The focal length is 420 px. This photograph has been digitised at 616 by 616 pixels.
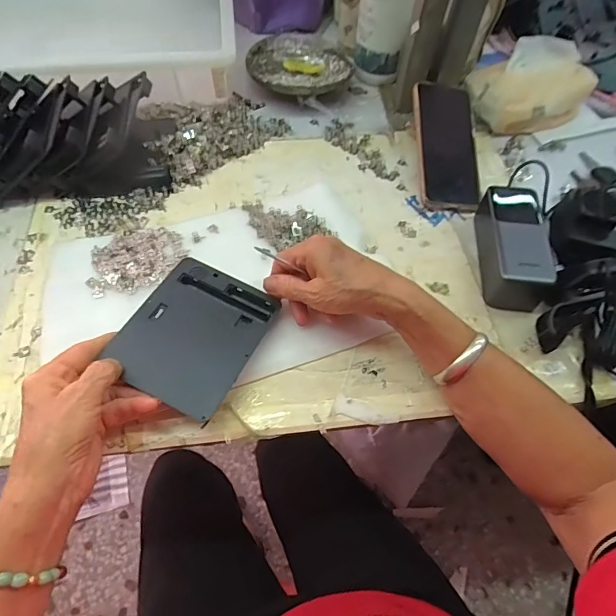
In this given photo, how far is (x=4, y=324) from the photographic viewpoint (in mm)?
410

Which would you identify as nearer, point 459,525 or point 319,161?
point 319,161

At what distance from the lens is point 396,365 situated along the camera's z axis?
0.397 meters

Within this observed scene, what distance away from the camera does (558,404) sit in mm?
337

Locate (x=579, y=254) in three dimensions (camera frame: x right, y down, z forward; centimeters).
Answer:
(28.6, -5.6, 44.7)

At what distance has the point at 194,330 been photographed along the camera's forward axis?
382 millimetres

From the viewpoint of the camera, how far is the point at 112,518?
1.030 metres

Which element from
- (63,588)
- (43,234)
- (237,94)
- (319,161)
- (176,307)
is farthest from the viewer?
(63,588)

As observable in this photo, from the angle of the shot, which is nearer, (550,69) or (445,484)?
(550,69)

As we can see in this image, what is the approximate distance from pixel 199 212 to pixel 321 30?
42.7 cm

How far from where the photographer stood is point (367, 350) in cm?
40.7

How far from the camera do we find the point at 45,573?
0.874 ft

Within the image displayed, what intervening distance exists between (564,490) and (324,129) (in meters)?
0.482

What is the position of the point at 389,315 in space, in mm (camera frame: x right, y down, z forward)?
(68, 6, 352)

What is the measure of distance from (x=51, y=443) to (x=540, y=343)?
417mm

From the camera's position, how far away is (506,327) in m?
0.425

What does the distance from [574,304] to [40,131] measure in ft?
1.912

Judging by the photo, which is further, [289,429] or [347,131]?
[347,131]

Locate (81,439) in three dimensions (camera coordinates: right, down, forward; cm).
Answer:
(-15.2, 8.8, 28.4)

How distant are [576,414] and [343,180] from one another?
0.348 meters

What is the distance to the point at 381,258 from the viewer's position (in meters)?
0.459

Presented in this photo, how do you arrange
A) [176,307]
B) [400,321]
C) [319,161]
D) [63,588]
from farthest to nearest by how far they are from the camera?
[63,588] → [319,161] → [176,307] → [400,321]

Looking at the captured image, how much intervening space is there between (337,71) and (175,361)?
0.484 metres
